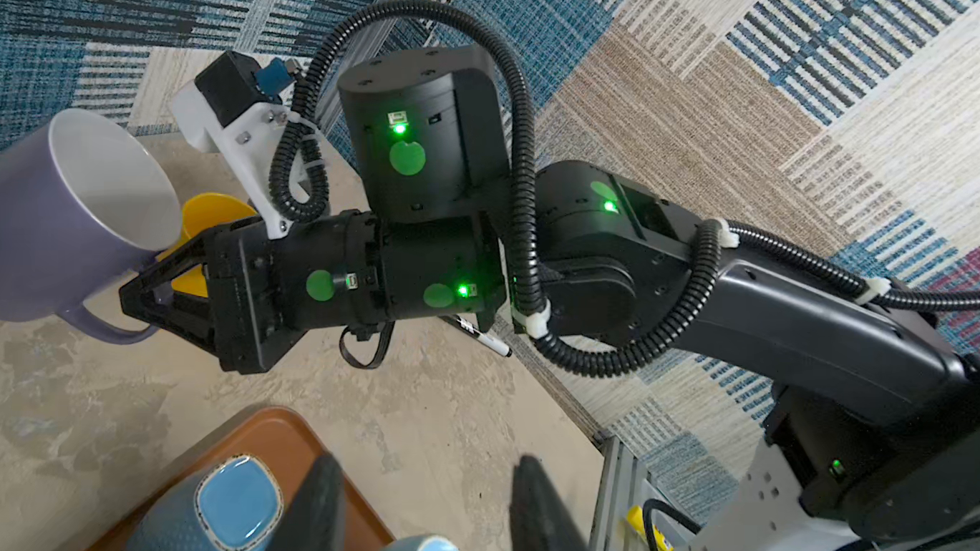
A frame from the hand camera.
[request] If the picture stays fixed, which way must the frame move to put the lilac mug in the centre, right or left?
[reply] left
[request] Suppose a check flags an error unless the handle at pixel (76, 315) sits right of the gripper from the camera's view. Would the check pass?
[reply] no
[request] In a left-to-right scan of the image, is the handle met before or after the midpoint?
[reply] before
